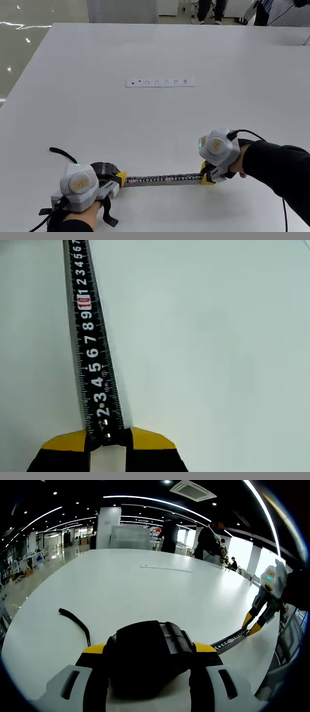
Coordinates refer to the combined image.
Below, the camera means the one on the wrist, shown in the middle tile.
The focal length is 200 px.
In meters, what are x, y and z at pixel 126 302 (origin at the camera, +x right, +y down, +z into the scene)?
(-0.022, -0.043, 0.155)

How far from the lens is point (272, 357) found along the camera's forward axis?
0.168 metres

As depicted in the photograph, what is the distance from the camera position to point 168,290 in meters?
0.164

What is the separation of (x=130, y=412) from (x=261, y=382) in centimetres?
11.7

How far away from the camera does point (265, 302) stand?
17.9 cm

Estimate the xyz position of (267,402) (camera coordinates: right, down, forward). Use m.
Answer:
(0.105, 0.045, 0.158)

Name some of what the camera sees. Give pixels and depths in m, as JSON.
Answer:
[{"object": "blade", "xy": [86, 329], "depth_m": 0.124}]

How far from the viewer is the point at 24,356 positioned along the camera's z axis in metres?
0.131

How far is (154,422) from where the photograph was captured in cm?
14.0

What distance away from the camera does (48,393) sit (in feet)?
0.423

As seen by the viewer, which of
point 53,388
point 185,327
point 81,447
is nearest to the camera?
point 81,447

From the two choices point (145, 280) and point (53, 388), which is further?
point (145, 280)

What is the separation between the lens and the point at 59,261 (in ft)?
0.501

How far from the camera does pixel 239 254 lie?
0.624 feet

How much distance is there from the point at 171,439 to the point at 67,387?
86 mm

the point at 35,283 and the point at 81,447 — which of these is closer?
the point at 81,447

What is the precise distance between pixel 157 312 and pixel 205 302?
0.152 feet

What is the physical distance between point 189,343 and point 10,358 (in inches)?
5.73
